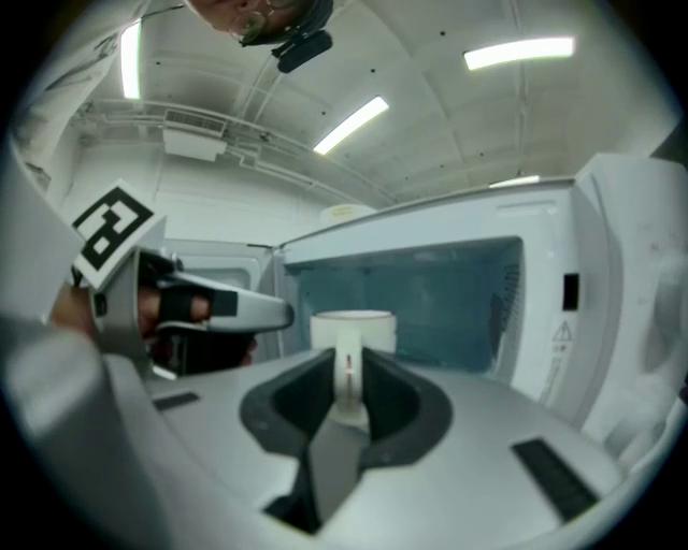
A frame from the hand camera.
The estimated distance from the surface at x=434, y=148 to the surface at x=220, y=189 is 4.626 metres.
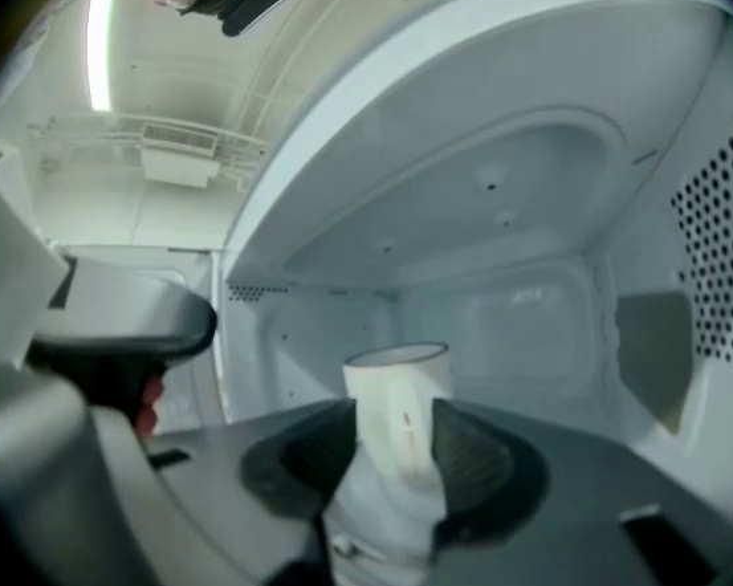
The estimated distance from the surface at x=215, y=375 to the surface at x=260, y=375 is 0.043 metres.
